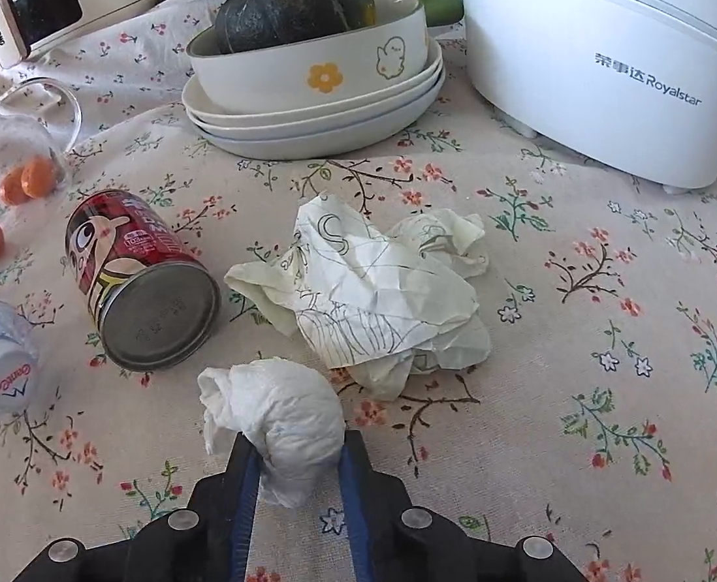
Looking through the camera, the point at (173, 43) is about 310 millimetres away.
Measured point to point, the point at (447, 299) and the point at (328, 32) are 164 millimetres apart.
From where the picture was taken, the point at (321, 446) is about 107 millimetres away.
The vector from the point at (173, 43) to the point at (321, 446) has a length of 391 millimetres.
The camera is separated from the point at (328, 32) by 187 millimetres.
